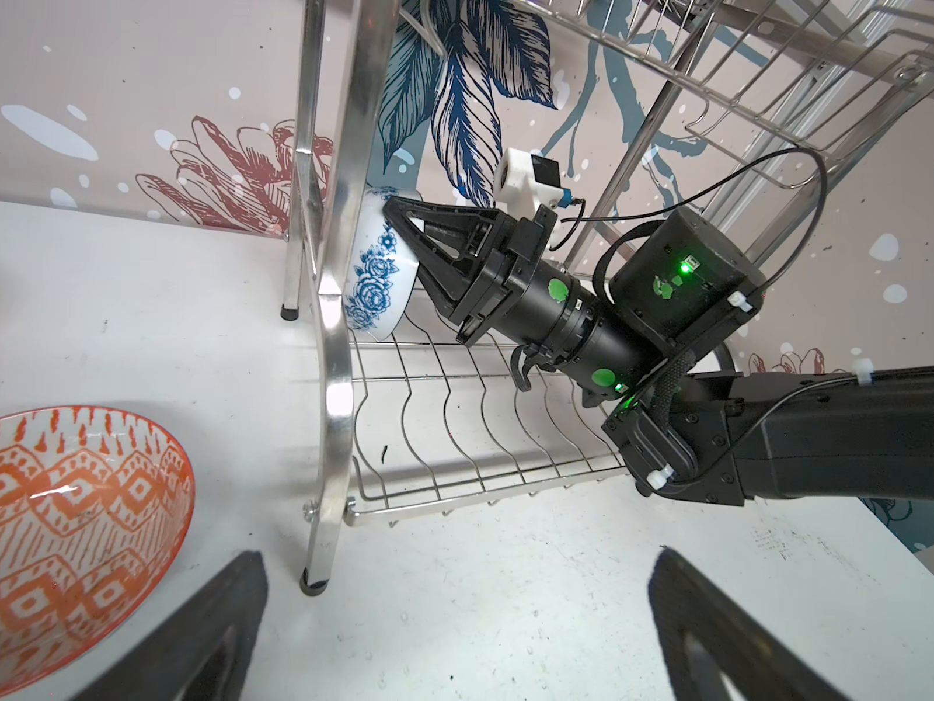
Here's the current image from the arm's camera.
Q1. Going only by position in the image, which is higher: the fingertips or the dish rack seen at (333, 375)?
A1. the dish rack seen at (333, 375)

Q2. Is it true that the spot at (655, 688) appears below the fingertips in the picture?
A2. yes

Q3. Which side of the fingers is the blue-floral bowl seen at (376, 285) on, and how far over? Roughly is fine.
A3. left: 5 cm

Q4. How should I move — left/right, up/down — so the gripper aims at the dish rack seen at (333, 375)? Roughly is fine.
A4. left: 5 cm; up: 0 cm

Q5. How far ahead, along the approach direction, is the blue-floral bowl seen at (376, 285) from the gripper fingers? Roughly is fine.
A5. about 20 cm

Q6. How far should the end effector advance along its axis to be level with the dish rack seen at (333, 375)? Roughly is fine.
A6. about 8 cm

